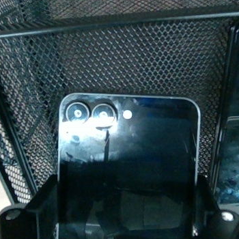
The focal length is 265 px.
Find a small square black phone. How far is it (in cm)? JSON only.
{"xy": [127, 168], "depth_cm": 14.1}
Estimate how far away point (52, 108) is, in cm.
22.4
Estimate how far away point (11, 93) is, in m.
0.16
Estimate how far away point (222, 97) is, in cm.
15.9
